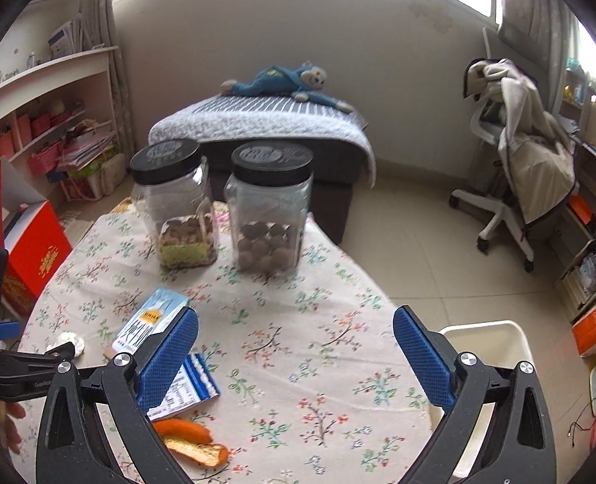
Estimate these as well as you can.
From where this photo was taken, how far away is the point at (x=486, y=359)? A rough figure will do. 31 centimeters
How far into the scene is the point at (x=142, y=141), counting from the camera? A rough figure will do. 106 centimeters
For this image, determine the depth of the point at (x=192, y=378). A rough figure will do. 20 centimeters
